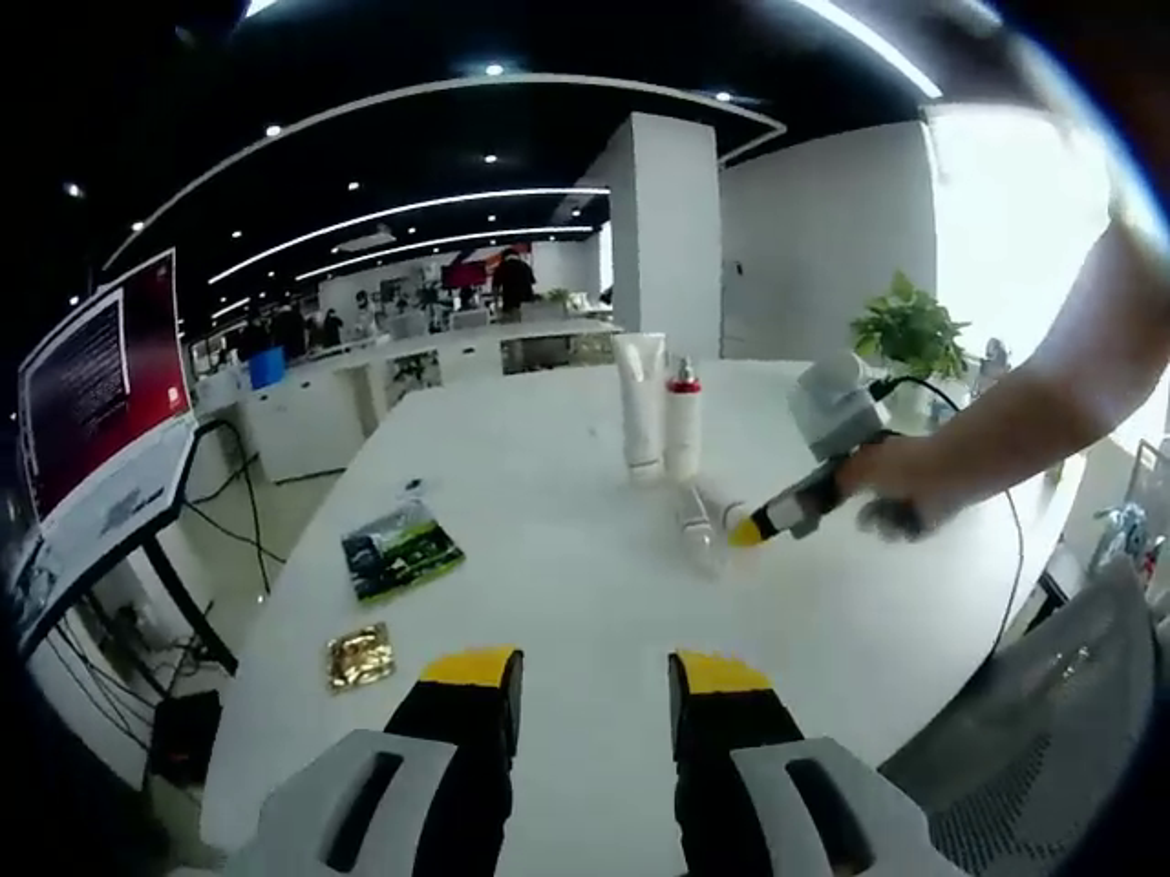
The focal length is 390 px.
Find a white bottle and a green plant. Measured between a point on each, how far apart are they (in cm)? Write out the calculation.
White bottle: pixel (684, 391), depth: about 43.2 cm
Green plant: pixel (907, 329), depth: about 72.2 cm
Offset in the image plane: about 77.3 cm
Depth offset = 72.2 - 43.2 = 29.0 cm
Total distance = sqrt(offset in the image plane^2 + depth offset^2) = sqrt(77.3^2 + 29.0^2) = 82.6 cm
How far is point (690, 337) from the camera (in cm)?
276.8
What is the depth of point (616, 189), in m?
2.44
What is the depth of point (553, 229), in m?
5.08
